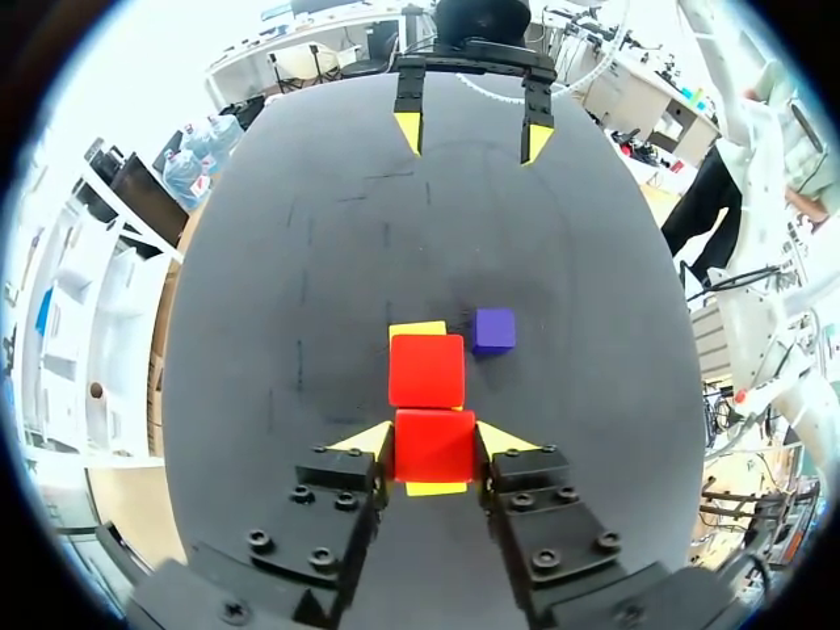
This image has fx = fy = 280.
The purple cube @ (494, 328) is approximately 1.3in in width.
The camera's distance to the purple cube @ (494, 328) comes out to 8.3in.
